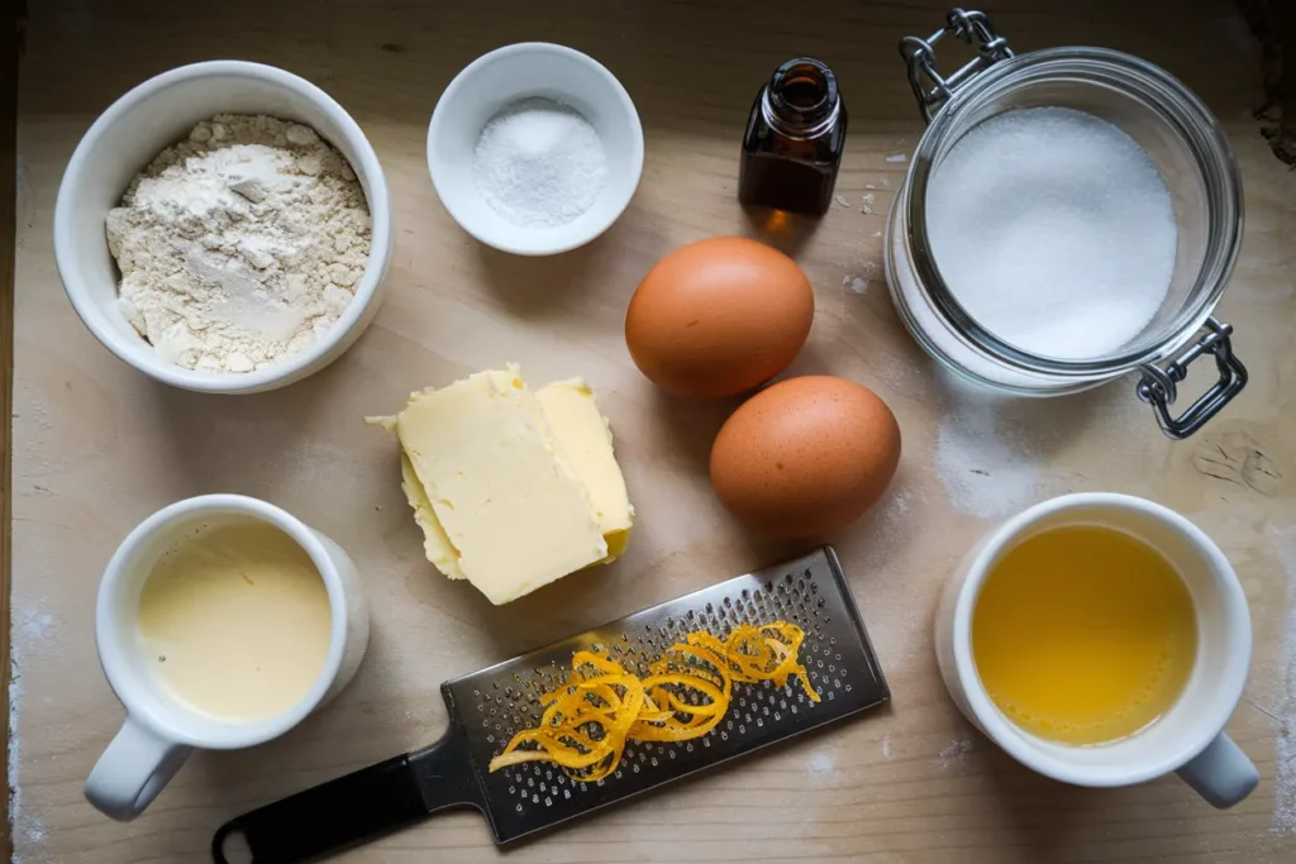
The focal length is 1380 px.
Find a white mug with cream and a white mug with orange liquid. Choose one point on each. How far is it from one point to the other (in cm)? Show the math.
White mug with cream: pixel (218, 638), depth ≈ 39.3 cm
White mug with orange liquid: pixel (1101, 644), depth ≈ 40.5 cm
Difference across the image ≈ 25.6 cm
Depth difference = 40.5 - 39.3 = 1.2 cm
Straight-line distance = sqrt(difference across the image^2 + depth difference^2) = sqrt(25.6^2 + 1.2^2) = 25.6 cm
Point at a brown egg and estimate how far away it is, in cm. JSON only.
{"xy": [805, 456], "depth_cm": 37.5}
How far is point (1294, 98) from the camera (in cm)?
42.5
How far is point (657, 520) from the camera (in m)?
0.420
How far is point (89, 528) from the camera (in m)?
0.418
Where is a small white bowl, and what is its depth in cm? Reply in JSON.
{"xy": [163, 129], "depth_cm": 39.7}
